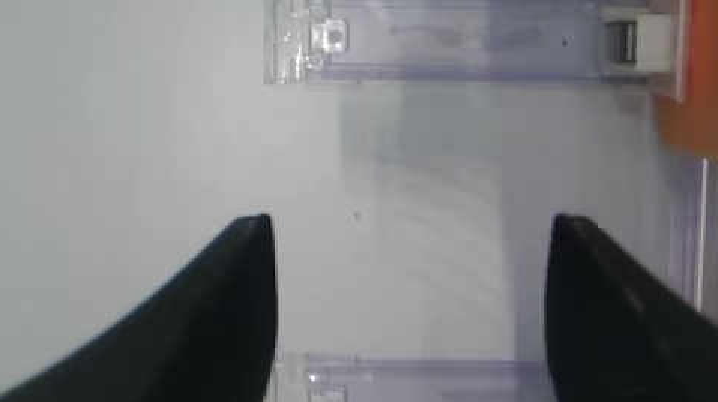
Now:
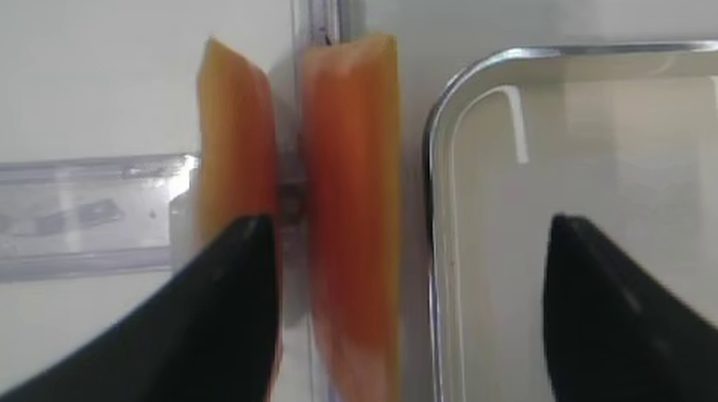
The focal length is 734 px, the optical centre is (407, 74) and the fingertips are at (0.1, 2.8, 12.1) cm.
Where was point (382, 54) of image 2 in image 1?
out of view
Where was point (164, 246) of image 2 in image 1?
[573, 68]
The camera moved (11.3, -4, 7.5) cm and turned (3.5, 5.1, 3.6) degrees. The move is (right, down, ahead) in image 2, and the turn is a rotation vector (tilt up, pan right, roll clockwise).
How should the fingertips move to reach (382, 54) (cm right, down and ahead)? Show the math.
In image 1: out of view, so can't triangulate
Depth by eye ≈ 14.1 cm
Right of the camera = (x - centre x) * depth / focal length = (382 - 407) * 14.1 / 734 = -0.5 cm
Down from the camera = (y - centre y) * depth / focal length = (54 - 74) * 14.1 / 734 = -0.4 cm
From the fingertips = (right, down, depth) - fingertips = (-0.5, -0.4, 14.1) - (0.1, 2.8, 12.1) = (-0.6, -3.2, 2.0) cm
Between the fingers? no
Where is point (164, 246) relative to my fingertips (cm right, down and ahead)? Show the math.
In image 1: (573, 68)
Lens distortion: small
With the camera's turn undone = (573, 68) rotated by (-3.5, -5.1, -3.6) degrees = (506, 104)
Shift in x = 506 - 164 = 342 px
Pixels from centre = 506 - 407 = 99 px
Depth = (focal length * move right - pixels from centre * move ahead) / shift = (734 * 11.3 - 99 * 7.5) / 342 = (8294.2 - 742.5) / 342 = 7551.7 / 342 = 22.1 cm
Right of the camera = (x - centre x) * depth / focal length = (164 - 407) * 22.1 / 734 = -7.3 cm
Down from the camera = (y - centre y) * depth / focal length = (246 - 74) * 22.1 / 734 = 5.2 cm
From the fingertips = (right, down, depth) - fingertips = (-7.3, 5.2, 22.1) - (0.1, 2.8, 12.1) = (-7.4, 2.4, 10.0) cm
Between the fingers? no
